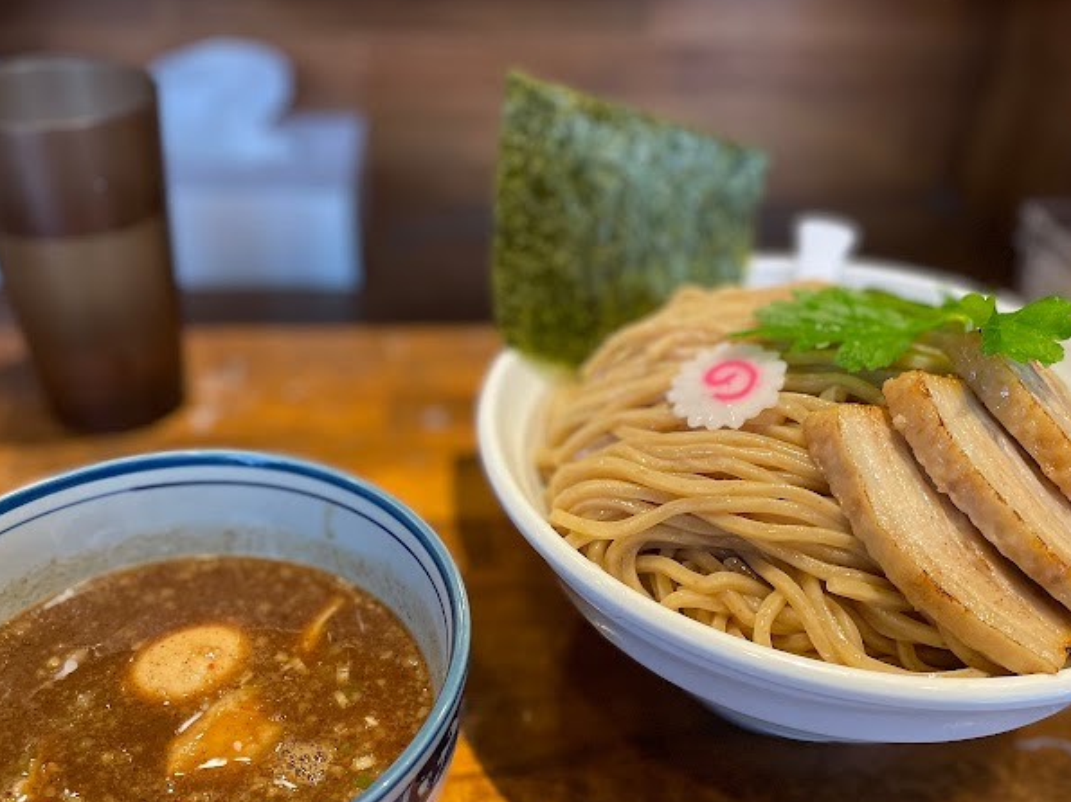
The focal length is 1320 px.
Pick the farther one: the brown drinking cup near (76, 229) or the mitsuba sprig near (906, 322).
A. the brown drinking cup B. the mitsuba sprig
A

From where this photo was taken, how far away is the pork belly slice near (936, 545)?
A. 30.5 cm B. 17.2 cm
A

